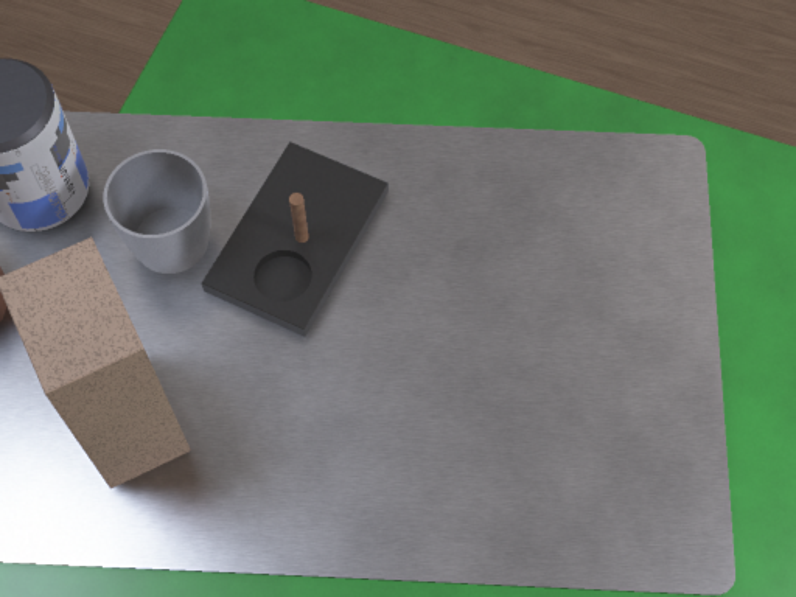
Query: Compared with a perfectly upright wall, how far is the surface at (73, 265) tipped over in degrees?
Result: 90
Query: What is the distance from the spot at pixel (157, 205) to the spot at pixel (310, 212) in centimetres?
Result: 10.9
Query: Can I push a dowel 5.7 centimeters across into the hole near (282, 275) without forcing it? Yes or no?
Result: No
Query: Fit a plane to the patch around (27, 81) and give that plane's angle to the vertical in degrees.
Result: 90
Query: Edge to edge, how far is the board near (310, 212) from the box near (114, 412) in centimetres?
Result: 6.0
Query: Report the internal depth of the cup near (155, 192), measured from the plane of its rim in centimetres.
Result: 6.1
